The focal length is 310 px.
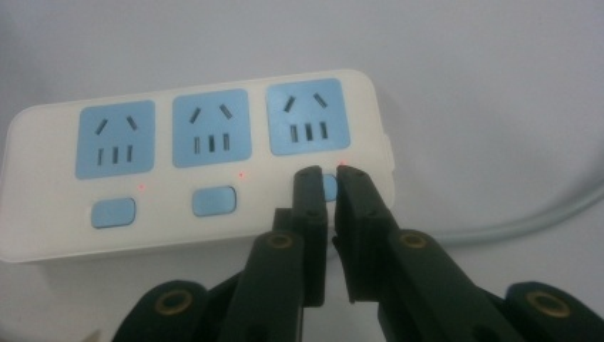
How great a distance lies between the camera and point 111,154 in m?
0.133

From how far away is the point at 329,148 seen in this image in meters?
0.132

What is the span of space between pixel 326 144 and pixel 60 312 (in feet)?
0.481

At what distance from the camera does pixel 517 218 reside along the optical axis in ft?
0.496

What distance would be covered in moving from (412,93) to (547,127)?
0.073 m

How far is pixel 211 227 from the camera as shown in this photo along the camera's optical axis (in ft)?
0.409

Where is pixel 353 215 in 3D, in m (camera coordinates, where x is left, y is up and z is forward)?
(-0.013, -0.011, 0.077)

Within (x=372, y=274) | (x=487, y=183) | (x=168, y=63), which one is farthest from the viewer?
(x=168, y=63)

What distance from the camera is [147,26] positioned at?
0.185m

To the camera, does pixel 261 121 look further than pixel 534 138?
No

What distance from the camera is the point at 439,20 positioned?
0.595 feet

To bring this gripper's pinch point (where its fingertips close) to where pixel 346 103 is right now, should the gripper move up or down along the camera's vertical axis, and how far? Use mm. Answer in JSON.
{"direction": "up", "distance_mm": 36}

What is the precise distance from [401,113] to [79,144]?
156 millimetres

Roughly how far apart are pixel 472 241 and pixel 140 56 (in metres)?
0.204

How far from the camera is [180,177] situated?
0.426 ft

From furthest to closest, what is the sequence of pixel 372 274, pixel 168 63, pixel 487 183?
pixel 168 63
pixel 487 183
pixel 372 274

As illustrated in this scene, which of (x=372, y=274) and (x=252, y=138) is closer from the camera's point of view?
(x=372, y=274)

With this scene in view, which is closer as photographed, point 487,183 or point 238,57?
point 487,183

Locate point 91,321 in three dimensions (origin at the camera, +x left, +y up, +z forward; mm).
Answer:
(98, -70, 143)

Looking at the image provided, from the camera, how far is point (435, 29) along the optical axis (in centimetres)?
18.0

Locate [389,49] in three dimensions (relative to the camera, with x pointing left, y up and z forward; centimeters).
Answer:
(-5.1, 7.0, 17.7)

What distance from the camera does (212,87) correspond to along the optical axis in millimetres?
141

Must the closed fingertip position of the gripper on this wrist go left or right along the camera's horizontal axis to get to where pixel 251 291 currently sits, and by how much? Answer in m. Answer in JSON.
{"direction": "left", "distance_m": 0.018}

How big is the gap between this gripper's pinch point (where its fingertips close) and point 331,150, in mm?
25

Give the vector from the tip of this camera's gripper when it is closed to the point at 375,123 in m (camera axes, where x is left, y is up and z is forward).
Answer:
(-0.023, 0.027, 0.022)

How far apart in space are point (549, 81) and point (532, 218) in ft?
0.262

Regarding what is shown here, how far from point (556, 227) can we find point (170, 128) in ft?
0.617
